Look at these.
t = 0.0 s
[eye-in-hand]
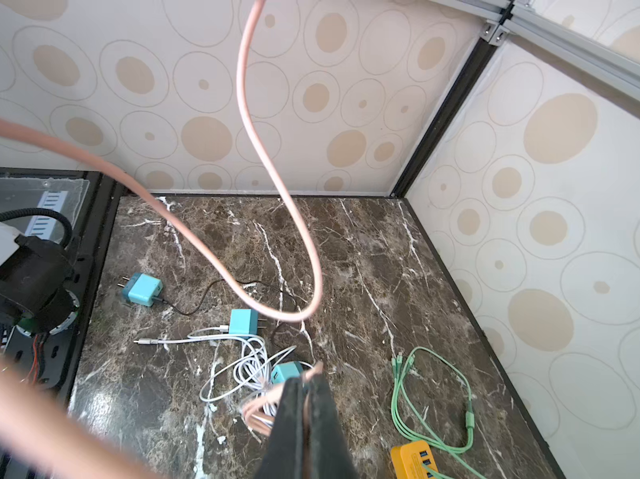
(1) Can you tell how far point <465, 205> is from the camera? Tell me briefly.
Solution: About 0.655 m.
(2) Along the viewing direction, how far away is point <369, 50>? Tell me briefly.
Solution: Around 0.526 m.
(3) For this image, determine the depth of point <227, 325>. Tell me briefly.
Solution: Estimated at 0.450 m.
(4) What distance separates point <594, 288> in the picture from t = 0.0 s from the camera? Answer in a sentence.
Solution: Point <594, 288> in the picture from t = 0.0 s sits about 0.448 m away.
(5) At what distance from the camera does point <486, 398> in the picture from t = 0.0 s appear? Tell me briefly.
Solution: About 0.503 m from the camera.
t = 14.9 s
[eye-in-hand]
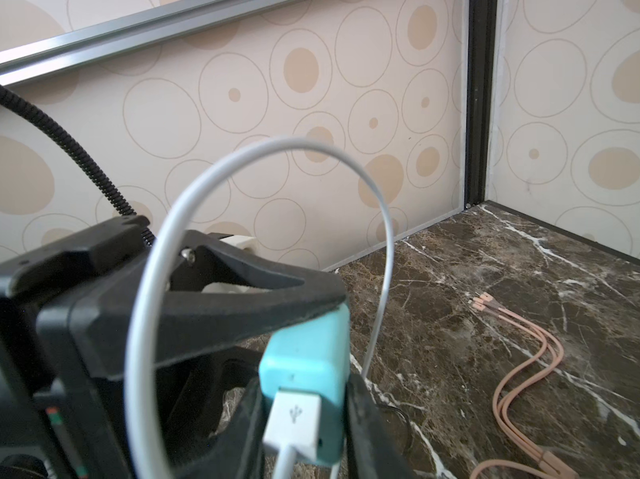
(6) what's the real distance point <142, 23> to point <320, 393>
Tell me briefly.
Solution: About 0.434 m.
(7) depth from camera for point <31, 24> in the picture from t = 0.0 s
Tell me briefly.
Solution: Depth: 0.368 m.
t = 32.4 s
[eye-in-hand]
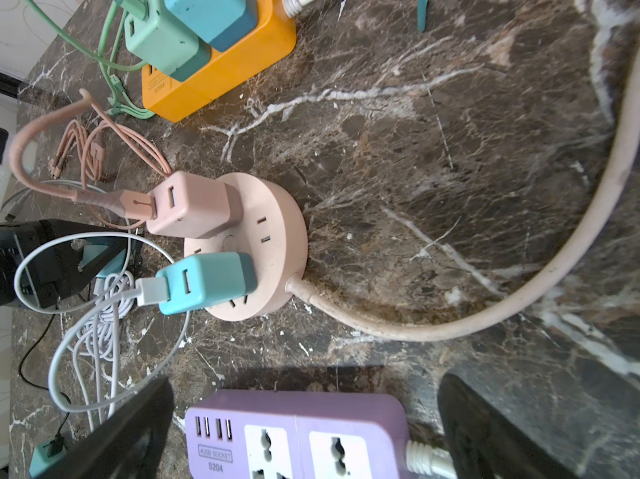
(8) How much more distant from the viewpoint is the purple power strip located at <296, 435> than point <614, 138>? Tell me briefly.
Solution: Roughly 0.032 m farther from the camera.
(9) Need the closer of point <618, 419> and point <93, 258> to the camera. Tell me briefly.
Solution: Looks like point <618, 419>.
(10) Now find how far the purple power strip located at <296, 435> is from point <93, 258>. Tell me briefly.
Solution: Just about 0.275 m.
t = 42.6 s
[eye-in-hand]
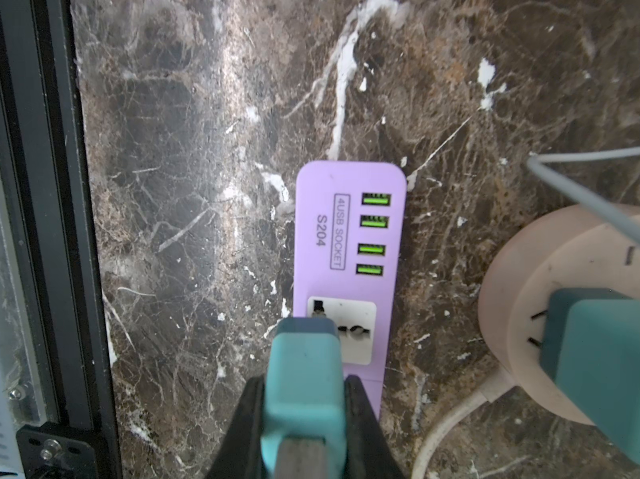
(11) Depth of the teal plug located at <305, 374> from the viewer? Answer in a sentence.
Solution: Its depth is about 0.081 m.
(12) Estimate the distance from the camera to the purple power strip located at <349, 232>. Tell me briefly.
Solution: Maybe 0.124 m.
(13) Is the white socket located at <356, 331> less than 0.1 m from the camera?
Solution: No.
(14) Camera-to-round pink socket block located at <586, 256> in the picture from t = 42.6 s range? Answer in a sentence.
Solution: Its depth is about 0.121 m.
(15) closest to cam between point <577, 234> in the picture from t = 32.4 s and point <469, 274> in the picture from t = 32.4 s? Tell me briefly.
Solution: Closer: point <577, 234> in the picture from t = 32.4 s
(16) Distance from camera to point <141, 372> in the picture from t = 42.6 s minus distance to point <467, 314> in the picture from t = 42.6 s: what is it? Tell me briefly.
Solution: by 0.030 m
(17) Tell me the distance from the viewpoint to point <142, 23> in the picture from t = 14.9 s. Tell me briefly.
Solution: 0.315 m.
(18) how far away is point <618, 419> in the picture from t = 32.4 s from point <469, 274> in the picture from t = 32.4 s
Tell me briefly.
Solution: Roughly 0.077 m.
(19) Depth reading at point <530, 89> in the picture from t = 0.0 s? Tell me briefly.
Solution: 0.514 m, roughly.
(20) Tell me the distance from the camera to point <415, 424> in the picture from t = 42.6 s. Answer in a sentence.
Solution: It's about 0.184 m away.
